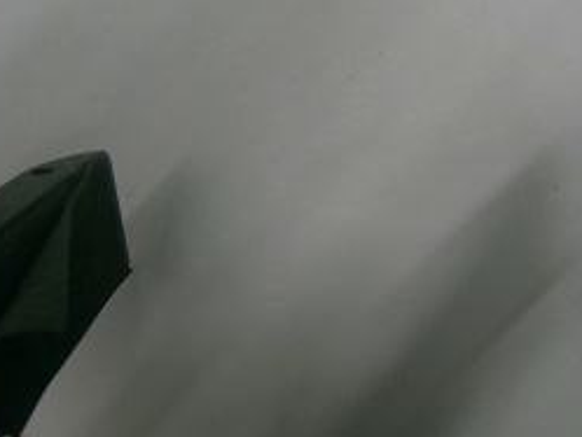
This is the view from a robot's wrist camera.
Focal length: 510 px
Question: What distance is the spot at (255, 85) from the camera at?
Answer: 10.4 cm.

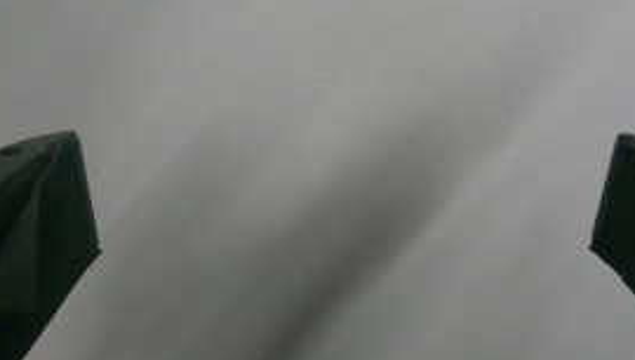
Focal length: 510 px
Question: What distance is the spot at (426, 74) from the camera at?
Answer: 12.7 cm.

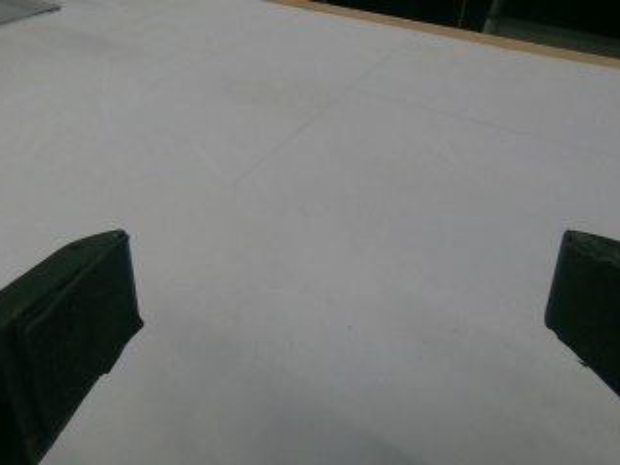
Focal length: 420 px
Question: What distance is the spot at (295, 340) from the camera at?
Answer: 14.7 cm.

